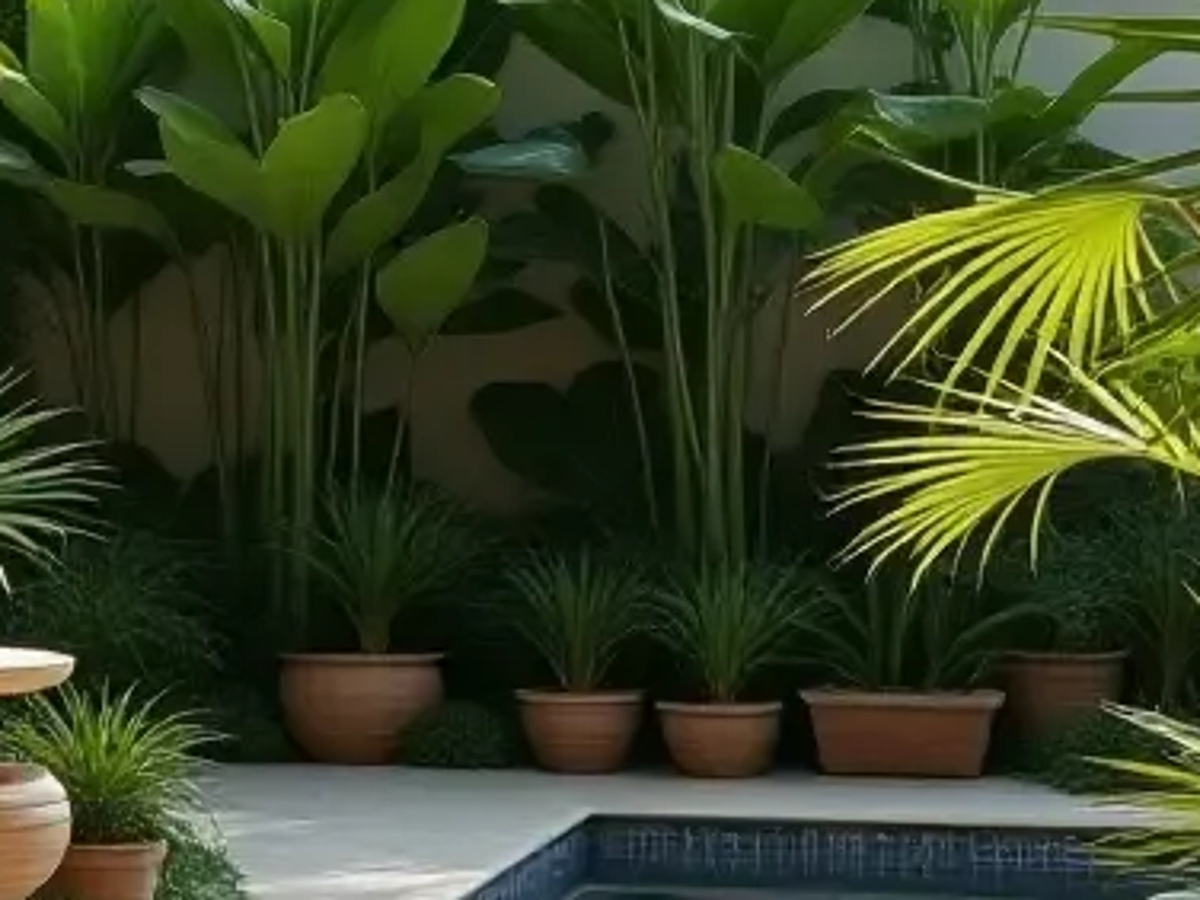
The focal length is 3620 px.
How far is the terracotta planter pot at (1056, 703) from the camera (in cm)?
1023.8
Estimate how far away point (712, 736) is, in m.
10.172
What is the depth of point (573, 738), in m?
10.383
